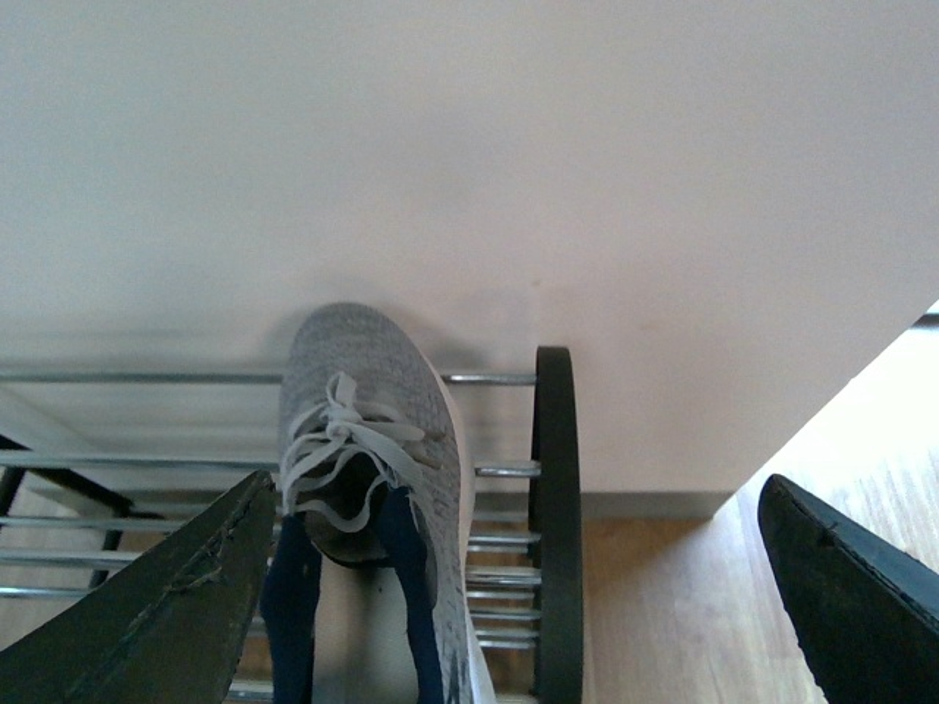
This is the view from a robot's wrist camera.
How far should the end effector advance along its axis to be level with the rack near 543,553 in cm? 9.5 cm
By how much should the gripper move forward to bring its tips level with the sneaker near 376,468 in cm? 10.5 cm
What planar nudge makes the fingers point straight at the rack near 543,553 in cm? right by 2.3 cm, then down by 12.4 cm
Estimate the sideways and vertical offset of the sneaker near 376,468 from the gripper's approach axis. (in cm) left by 4.6 cm, then down by 8.6 cm
